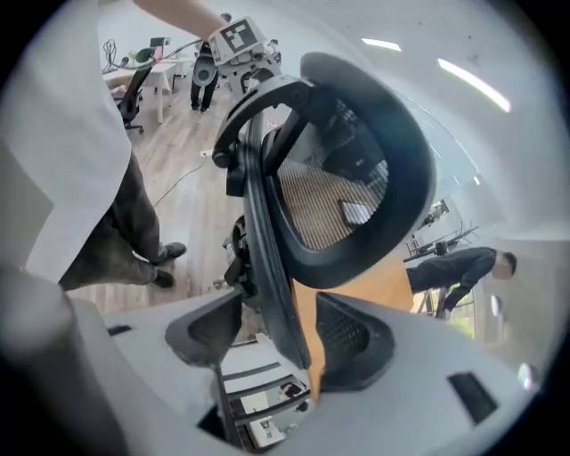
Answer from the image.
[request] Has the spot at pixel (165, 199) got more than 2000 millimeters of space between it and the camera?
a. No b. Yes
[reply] a.
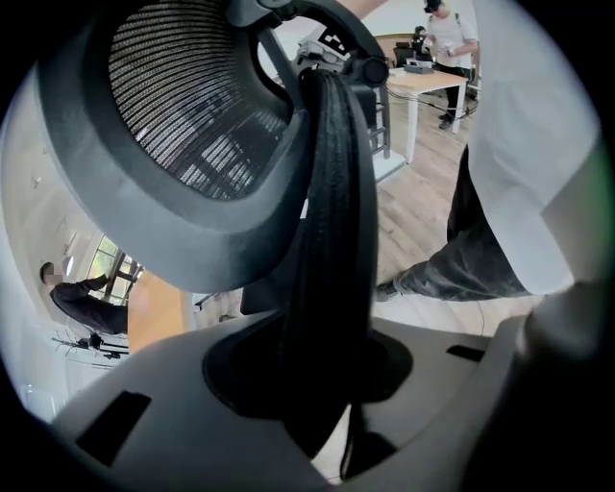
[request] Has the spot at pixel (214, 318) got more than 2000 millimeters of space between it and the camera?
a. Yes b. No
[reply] b.
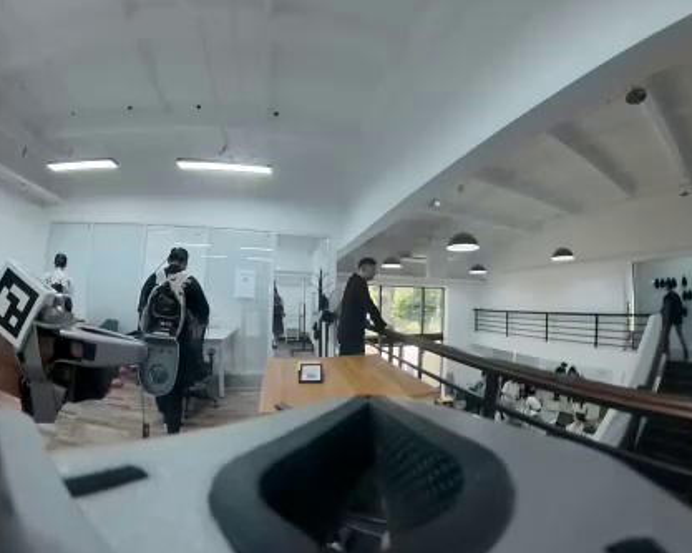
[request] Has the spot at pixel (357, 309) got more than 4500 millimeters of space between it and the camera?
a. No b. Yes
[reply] a.
